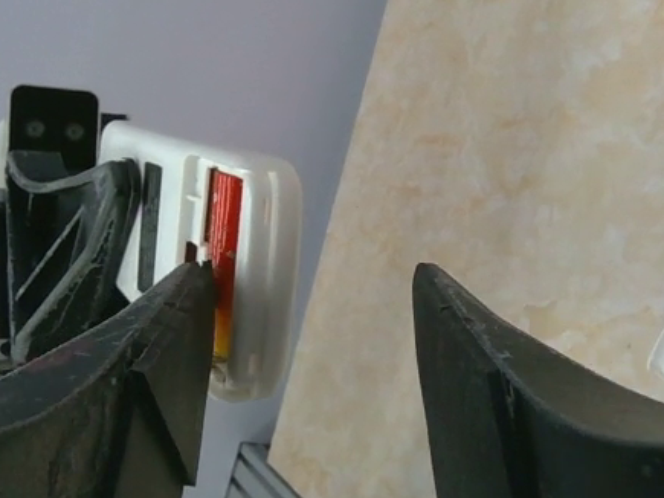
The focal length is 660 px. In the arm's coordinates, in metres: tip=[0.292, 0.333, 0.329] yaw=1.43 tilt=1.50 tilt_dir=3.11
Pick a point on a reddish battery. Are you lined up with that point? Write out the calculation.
Reddish battery: pixel (223, 214)
Where the gripper would land if lowered straight down: (311, 275)
Gap right in the picture: about 0.000 m
Gap up in the picture: about 0.008 m
Picture right, in the arm's axes = (cos(yaw), sin(yaw)) = (cos(1.43), sin(1.43)) = (0.140, 0.990)
Picture up, in the arm's axes = (-sin(yaw), cos(yaw)) = (-0.990, 0.140)
Move = gap right * picture right + gap up * picture up = 0.000 * (0.140, 0.990) + 0.008 * (-0.990, 0.140) = (-0.008, 0.001) m
Goal = tip + move = (0.292, 0.333) + (-0.008, 0.001) = (0.284, 0.334) m
Length of the move = sqrt((-0.008)^2 + 0.001^2) = 0.008 m
Lined up (within 0.02 m)? 0.008 < 0.02, so yes
